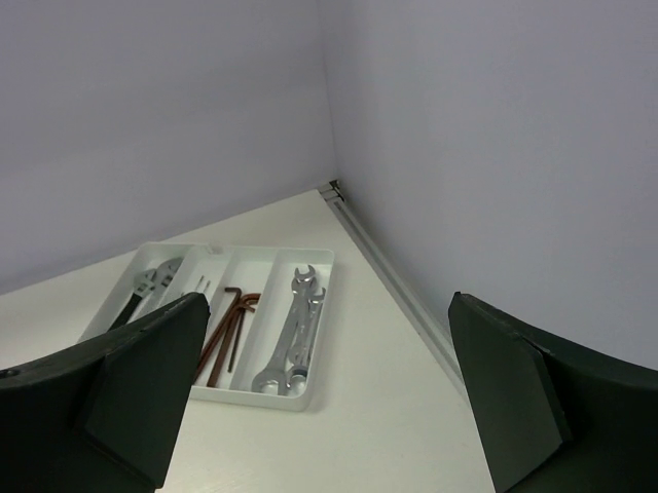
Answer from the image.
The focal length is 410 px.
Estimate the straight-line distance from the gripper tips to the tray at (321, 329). It measures 446 mm.
